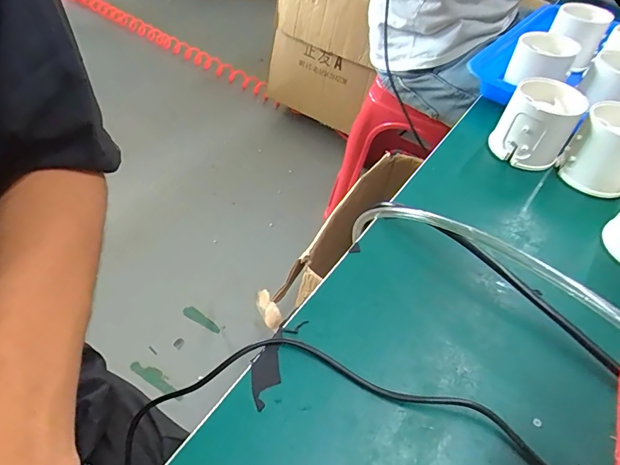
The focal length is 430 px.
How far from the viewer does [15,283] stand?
219 millimetres

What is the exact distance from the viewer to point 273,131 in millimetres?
1651

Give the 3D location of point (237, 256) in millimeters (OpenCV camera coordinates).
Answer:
(-206, 69, 1218)

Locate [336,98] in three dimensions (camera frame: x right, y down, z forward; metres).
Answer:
(0.090, -0.464, 1.478)

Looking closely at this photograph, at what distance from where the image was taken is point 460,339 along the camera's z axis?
0.789 ft

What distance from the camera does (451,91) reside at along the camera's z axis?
0.84 meters

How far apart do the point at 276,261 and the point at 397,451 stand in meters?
1.00

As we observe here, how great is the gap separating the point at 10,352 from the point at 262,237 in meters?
1.08

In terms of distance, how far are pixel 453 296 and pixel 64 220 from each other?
0.797 ft

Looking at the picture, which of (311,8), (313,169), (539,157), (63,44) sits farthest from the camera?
(313,169)

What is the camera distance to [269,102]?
1.68m

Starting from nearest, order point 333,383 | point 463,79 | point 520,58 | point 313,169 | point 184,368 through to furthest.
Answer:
point 333,383 → point 520,58 → point 463,79 → point 184,368 → point 313,169

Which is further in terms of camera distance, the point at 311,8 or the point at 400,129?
the point at 311,8

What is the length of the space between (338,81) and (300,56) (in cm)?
15.4

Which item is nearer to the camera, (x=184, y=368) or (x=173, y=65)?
(x=184, y=368)

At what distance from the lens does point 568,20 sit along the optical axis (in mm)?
435

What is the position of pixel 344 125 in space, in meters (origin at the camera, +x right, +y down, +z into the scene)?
(0.123, -0.377, 1.513)

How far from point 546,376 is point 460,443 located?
0.07 metres

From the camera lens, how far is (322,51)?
137.2cm

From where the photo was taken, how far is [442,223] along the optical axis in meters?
0.25

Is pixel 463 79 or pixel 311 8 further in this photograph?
pixel 311 8

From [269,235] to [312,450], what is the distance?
1081 mm

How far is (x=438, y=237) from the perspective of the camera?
28.7 cm
